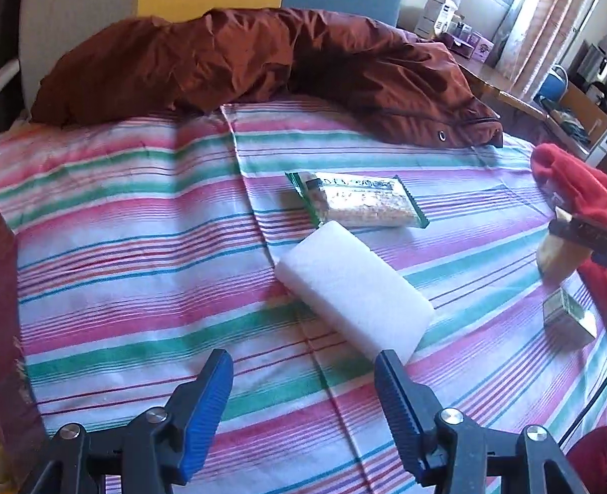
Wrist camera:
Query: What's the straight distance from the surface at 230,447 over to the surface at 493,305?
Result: 24 cm.
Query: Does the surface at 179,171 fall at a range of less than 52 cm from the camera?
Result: Yes.
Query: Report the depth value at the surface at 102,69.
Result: 22 cm.
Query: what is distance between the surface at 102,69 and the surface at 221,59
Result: 12 cm.
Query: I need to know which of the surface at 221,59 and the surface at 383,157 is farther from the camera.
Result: The surface at 383,157.
